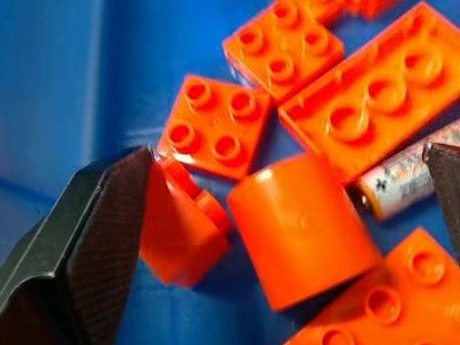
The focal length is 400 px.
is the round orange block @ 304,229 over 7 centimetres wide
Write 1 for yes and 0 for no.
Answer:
0
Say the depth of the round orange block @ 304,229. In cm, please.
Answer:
Around 9.5 centimetres.
